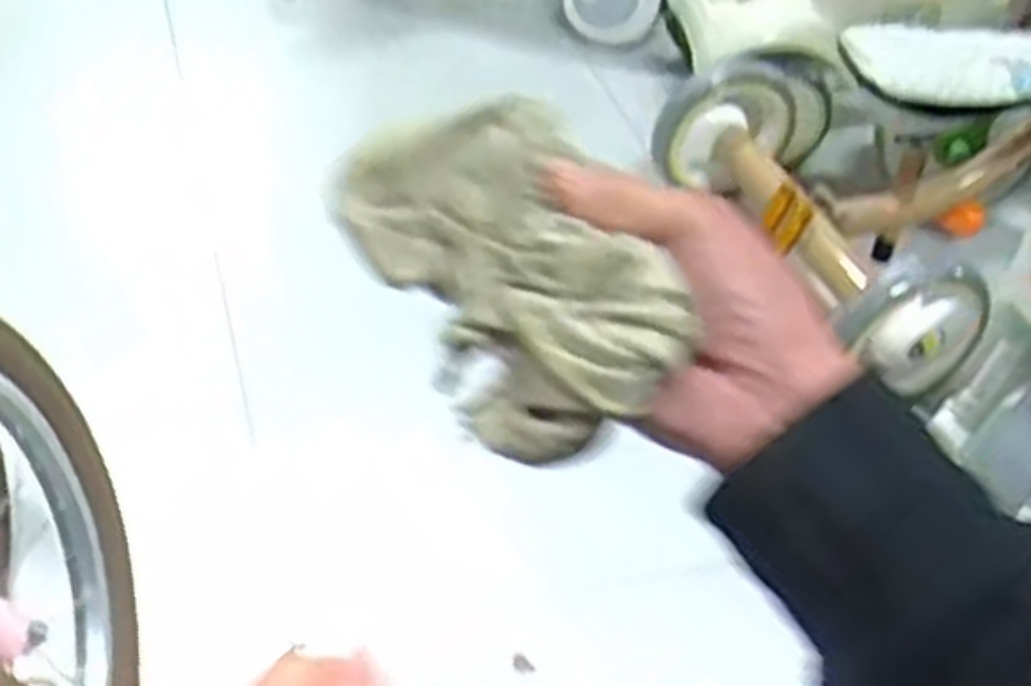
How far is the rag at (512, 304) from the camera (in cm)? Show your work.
Edges: (382, 130), (583, 451)
Physical size ~ 12.5 cm
Size in the image = sqrt((583 - 382)**2 + (451 - 130)**2) = 379 px
Focal length ~ 1190 px
Depth = focal length * physical size / size in the image = 1190 * 12.5 / 379 = 39.2 cm
